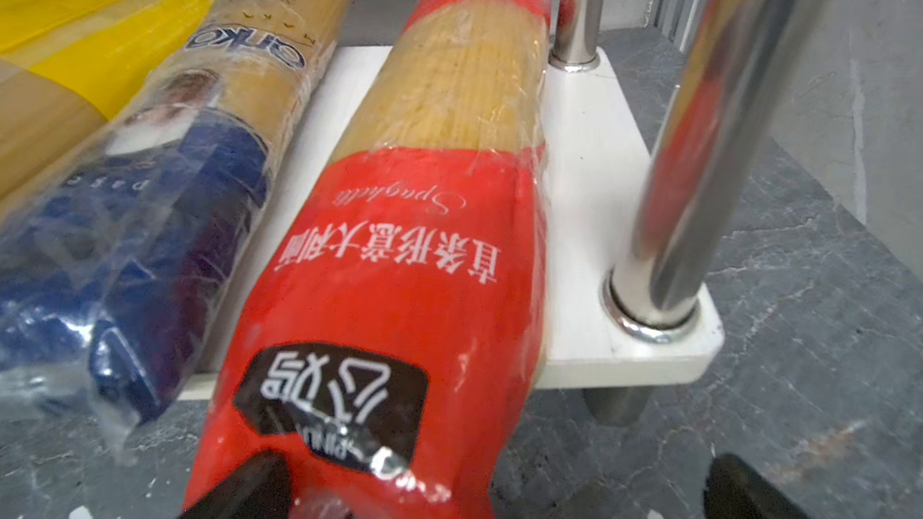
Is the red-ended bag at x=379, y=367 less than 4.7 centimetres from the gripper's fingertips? Yes
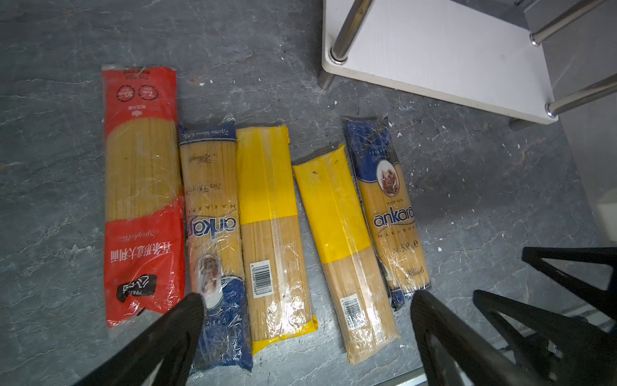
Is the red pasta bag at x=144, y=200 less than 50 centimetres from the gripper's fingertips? Yes
